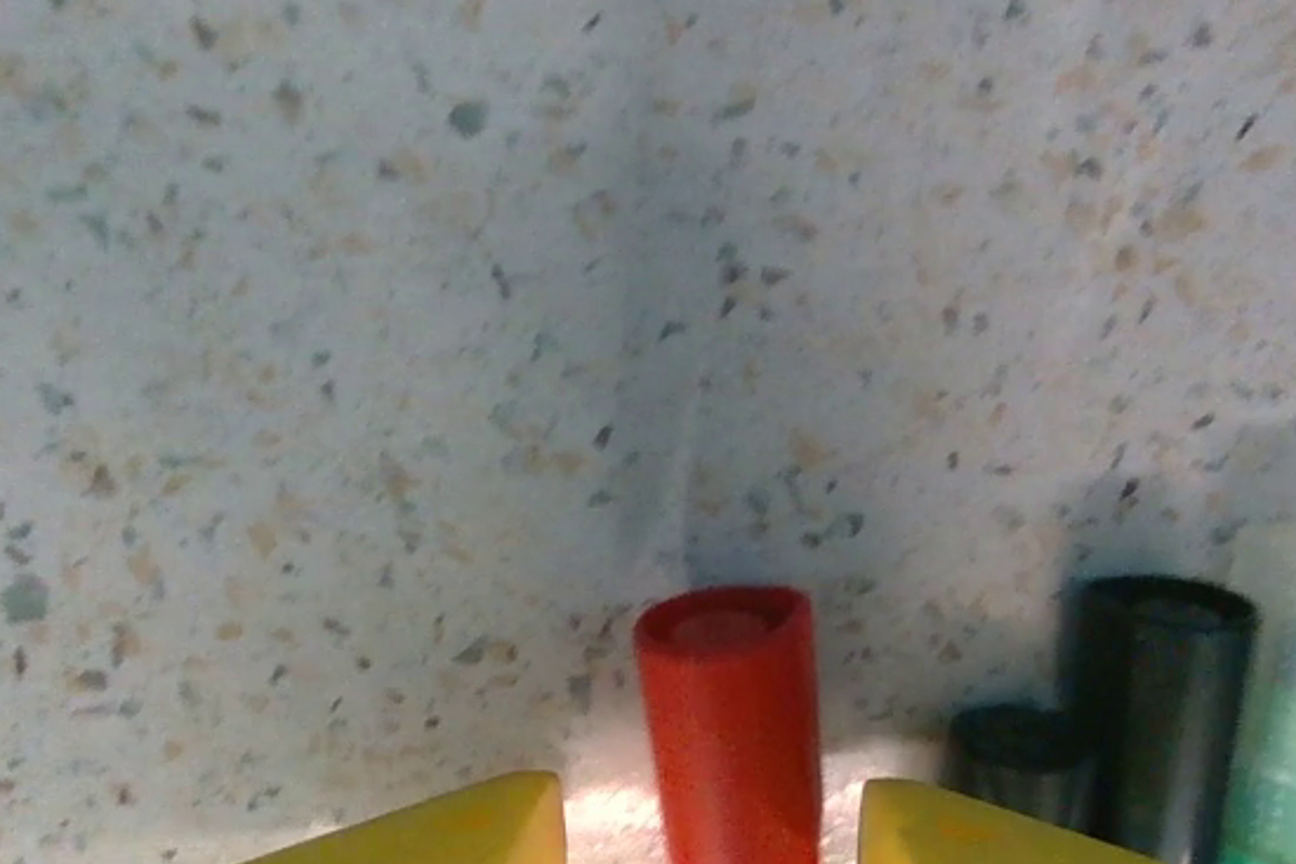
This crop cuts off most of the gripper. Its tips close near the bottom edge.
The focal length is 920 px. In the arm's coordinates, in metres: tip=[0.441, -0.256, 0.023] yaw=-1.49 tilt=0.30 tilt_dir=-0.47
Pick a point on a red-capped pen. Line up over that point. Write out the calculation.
Red-capped pen: pixel (726, 846)
Going straight down, the gripper lands at: (709, 825)
Gap right in the image ≈ 0.000 m
Gap up in the image ≈ 0.001 m
Image right, in the arm's axes = (cos(yaw), sin(yaw)) = (cos(-1.49), sin(-1.49)) = (0.081, -0.997)
Image up, in the arm's axes = (-sin(yaw), cos(yaw)) = (0.997, 0.081)
Move = gap right × image right + gap up × image up = 0.000 × (0.081, -0.997) + 0.001 × (0.997, 0.081) = (0.001, 0.000) m
New position = tip + move = (0.441, -0.256) + (0.001, 0.000) = (0.442, -0.256) m
Distance to move = √(0.001² + 0.000²) = 0.001 m
Lined up already (within 0.02 m)? 0.001 < 0.02, so yes
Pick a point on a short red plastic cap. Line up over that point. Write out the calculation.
Short red plastic cap: pixel (726, 799)
Going straight down, the gripper lands at: (709, 825)
Gap right in the image ≈ 0.000 m
Gap up in the image ≈ 0.006 m
Image right, in the arm's axes = (cos(yaw), sin(yaw)) = (cos(-1.49), sin(-1.49)) = (0.081, -0.997)
Image up, in the arm's axes = (-sin(yaw), cos(yaw)) = (0.997, 0.081)
Move = gap right × image right + gap up × image up = 0.000 × (0.081, -0.997) + 0.006 × (0.997, 0.081) = (0.006, 0.000) m
New position = tip + move = (0.441, -0.256) + (0.006, 0.000) = (0.447, -0.256) m
Distance to move = √(0.006² + 0.000²) = 0.006 m
Lined up already (within 0.02 m)? 0.006 < 0.02, so yes
